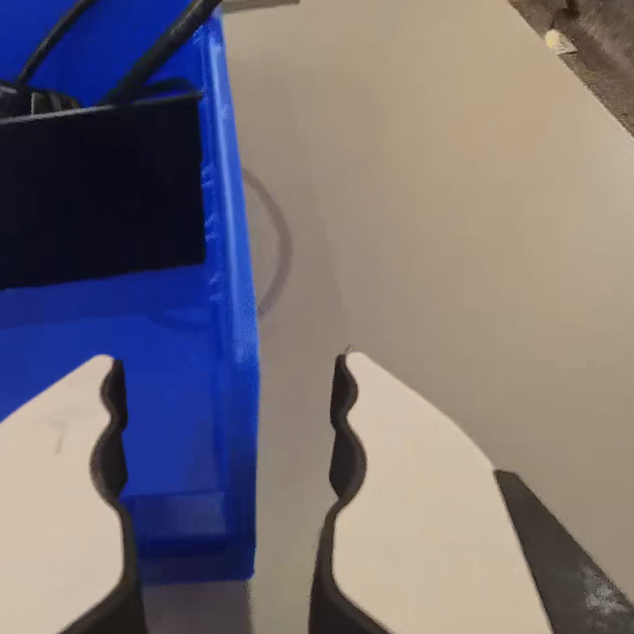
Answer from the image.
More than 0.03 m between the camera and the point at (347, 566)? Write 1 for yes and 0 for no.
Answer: 1
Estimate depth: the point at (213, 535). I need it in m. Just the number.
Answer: 0.126
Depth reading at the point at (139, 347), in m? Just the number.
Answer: 0.221
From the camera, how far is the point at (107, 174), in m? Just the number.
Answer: 0.210
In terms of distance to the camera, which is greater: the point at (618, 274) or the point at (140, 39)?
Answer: point at (140, 39)
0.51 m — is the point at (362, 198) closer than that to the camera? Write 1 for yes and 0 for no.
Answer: 1
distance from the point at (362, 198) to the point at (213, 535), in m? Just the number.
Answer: 0.204
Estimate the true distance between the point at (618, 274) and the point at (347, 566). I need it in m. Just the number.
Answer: 0.226
